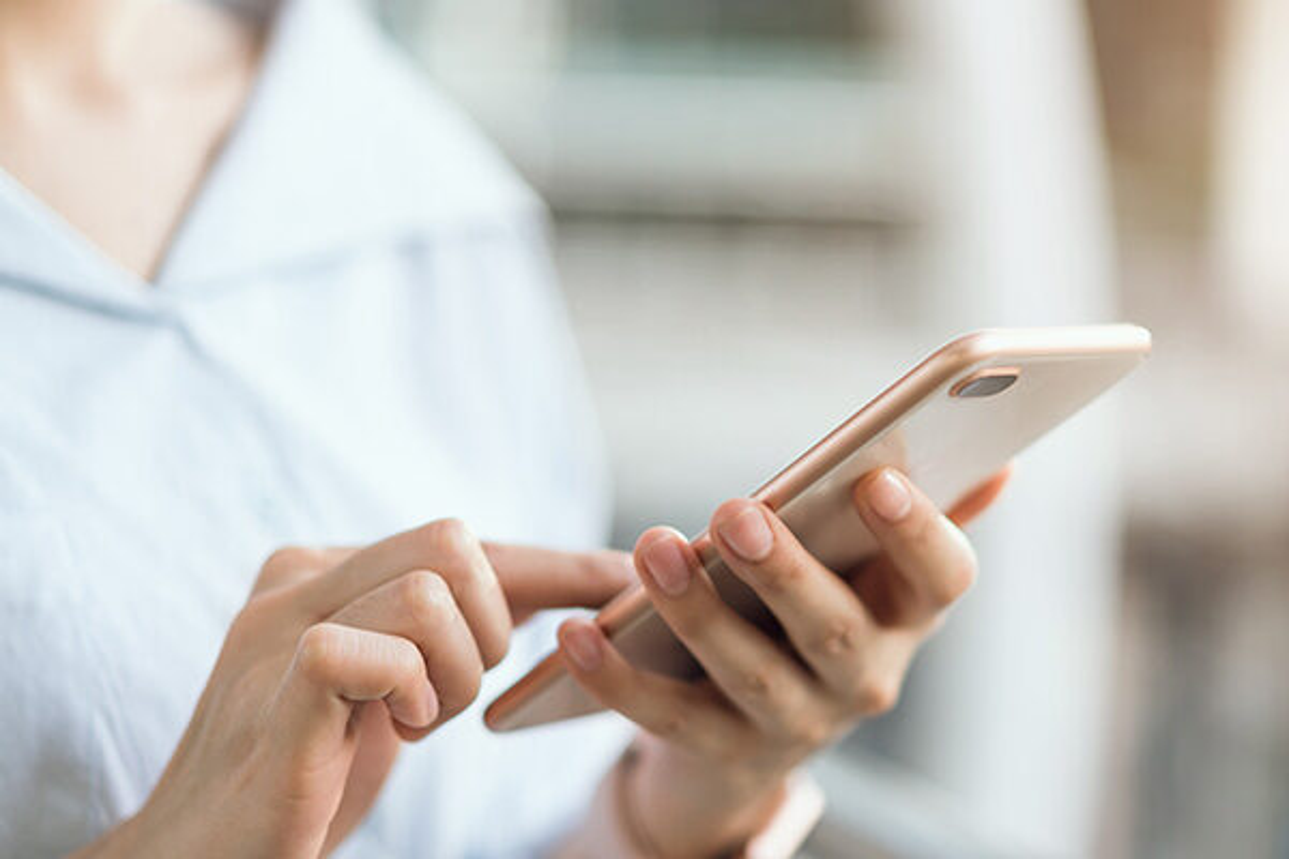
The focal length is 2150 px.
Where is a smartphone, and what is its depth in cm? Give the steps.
Pixel: (896, 434)
Edge pixels: (490, 724), (1128, 325)
Size in the image = √((1128 − 490)² + (724 − 325)²) = 752 px
True size ≈ 15.6 cm
Distance from the camera = focal length × true size ÷ size in the image = 2150 × 15.6 ÷ 752 = 44.6 cm
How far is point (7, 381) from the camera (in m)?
0.538
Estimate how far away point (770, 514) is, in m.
0.439
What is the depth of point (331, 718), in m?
0.424
